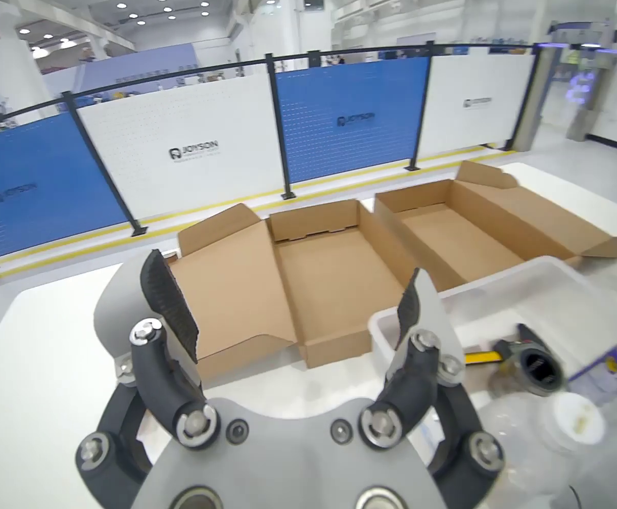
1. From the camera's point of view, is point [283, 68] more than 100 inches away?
no
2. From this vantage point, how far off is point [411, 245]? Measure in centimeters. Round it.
roughly 48 centimeters
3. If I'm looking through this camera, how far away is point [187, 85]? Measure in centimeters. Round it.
roughly 180 centimeters
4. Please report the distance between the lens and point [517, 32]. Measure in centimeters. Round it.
roughly 336 centimeters
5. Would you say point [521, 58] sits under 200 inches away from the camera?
yes
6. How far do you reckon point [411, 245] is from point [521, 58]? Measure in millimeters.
roughly 3828 millimeters
